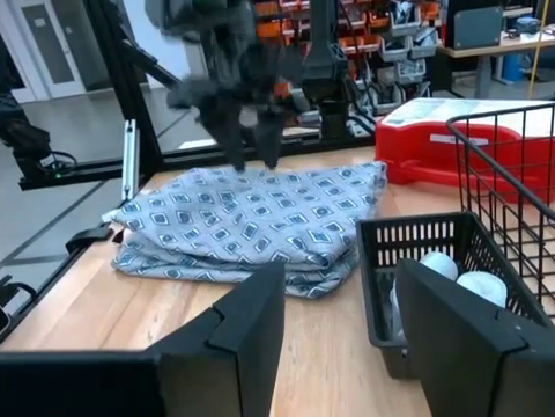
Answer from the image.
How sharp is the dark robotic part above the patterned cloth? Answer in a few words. Blurry
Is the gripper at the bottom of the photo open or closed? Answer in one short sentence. The gripper is open.
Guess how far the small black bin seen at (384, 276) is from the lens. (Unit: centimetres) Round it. 37 cm
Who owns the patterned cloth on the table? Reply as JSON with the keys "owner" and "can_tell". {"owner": null, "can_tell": false}
